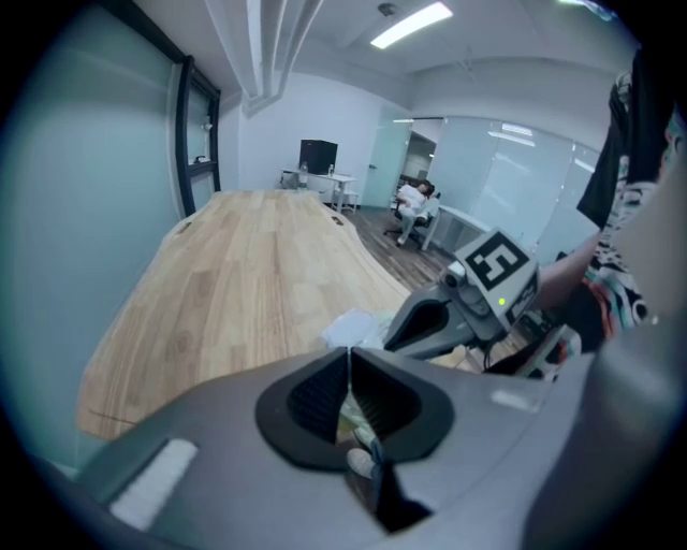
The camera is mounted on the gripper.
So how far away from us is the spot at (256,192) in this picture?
Approximately 1.01 m.
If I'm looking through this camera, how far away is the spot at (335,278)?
Approximately 0.41 m.
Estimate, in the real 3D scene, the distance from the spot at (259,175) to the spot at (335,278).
Approximately 3.17 m.
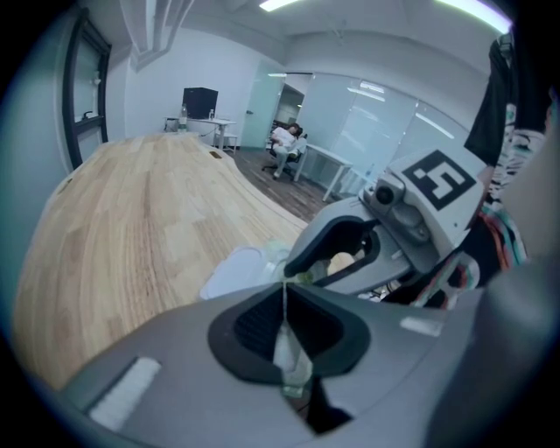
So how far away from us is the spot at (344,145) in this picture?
Approximately 2.40 m.
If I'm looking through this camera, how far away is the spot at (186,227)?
Approximately 0.22 m.
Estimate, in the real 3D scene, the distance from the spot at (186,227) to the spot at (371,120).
Approximately 3.17 m.
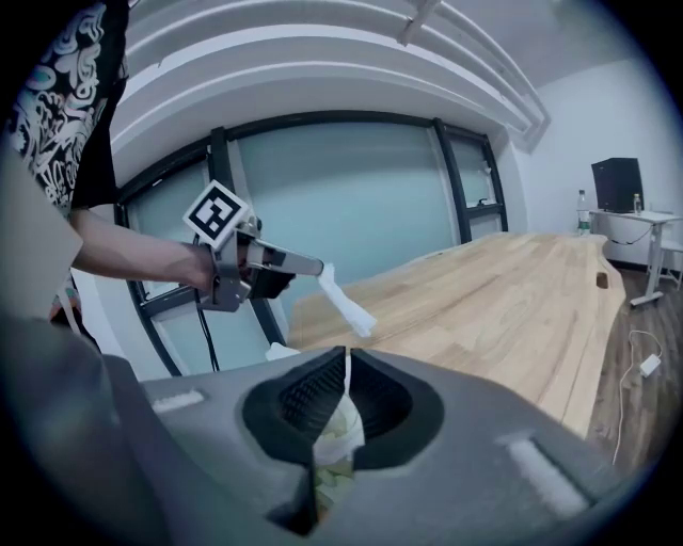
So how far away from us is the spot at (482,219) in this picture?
Approximately 1.42 m.
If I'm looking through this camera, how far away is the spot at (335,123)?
Approximately 0.91 m.
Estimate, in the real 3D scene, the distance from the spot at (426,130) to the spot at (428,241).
Approximately 1.04 m.
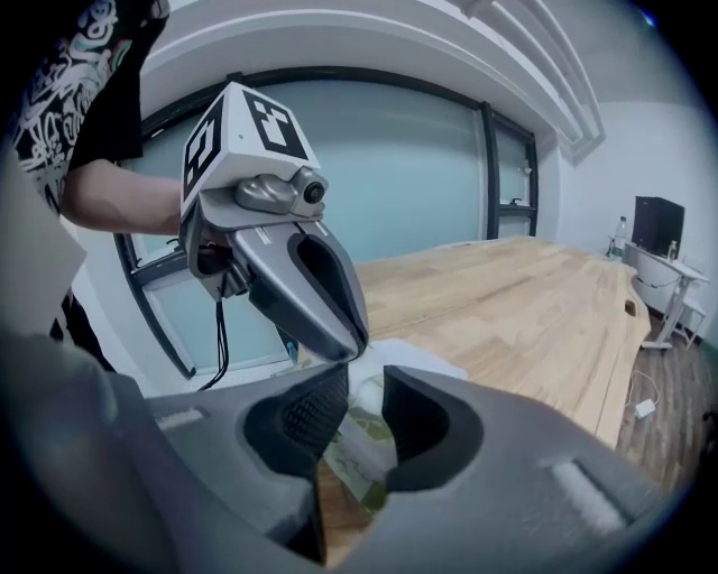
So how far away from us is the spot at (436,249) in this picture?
Approximately 0.71 m.
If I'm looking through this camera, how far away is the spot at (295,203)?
Approximately 0.12 m.
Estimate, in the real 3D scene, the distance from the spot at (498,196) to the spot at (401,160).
Approximately 0.89 m.
